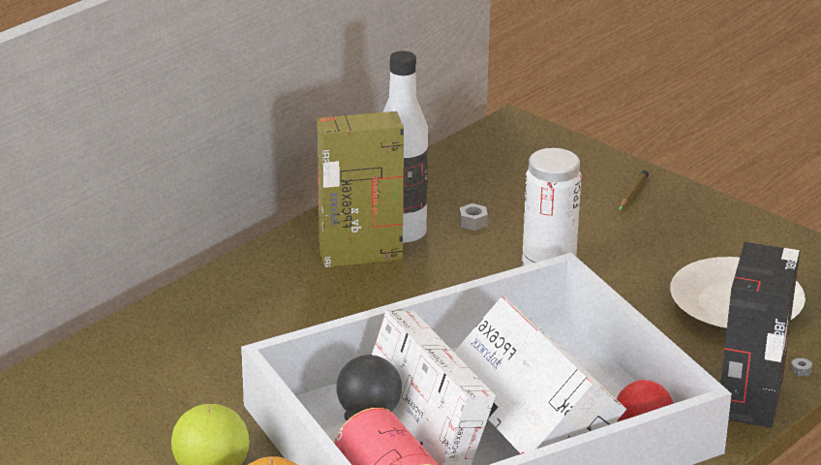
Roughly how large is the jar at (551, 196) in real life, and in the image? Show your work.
True size ≈ 12.5 cm
Edges: (549, 258), (554, 149)
Size in the image = √((554 − 549)² + (258 − 149)²) = 109 px
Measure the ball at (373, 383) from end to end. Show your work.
True size ≈ 6.5 cm
Edges: (336, 388), (400, 380)
Size in the image = √((400 − 336)² + (388 − 380)²) = 64 px
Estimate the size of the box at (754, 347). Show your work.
True size ≈ 18.4 cm
Edges: (745, 422), (768, 246)
Size in the image = √((768 − 745)² + (422 − 246)²) = 177 px
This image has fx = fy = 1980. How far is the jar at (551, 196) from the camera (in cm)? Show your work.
Distance from the camera = focal length × true size / size in the image = 1980 × 12.5 / 109 = 227.1 cm
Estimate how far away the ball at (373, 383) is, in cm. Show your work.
Distance from the camera = focal length × true size / size in the image = 1980 × 6.5 / 64 = 201.1 cm
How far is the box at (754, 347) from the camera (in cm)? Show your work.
Distance from the camera = focal length × true size / size in the image = 1980 × 18.4 / 177 = 205.8 cm
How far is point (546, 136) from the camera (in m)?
2.59
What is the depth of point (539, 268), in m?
2.17
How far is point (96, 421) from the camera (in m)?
2.05
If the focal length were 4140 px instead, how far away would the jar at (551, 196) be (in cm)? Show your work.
Distance from the camera = focal length × true size / size in the image = 4140 × 12.5 / 109 = 474.8 cm
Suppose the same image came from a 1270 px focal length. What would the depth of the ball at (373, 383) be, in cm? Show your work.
Distance from the camera = focal length × true size / size in the image = 1270 × 6.5 / 64 = 129.0 cm
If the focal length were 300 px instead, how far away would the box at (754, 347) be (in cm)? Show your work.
Distance from the camera = focal length × true size / size in the image = 300 × 18.4 / 177 = 31.2 cm
